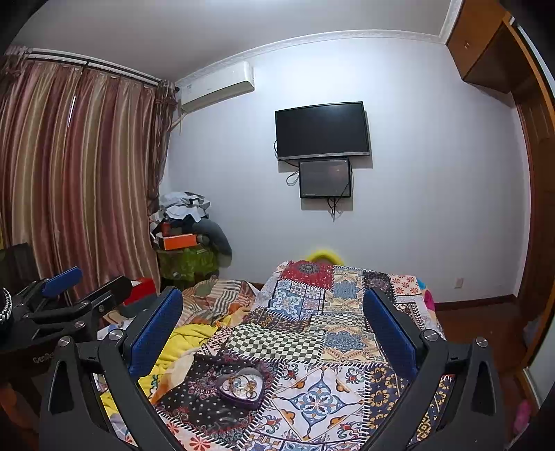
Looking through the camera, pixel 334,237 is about 1653 millimeters away.
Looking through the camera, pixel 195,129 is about 2018 millimeters away.
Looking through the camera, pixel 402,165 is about 1352 millimeters away.
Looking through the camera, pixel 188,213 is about 1749 millimeters away.
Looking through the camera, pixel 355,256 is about 1607 millimeters away.
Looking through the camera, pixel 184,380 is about 387 millimeters away.
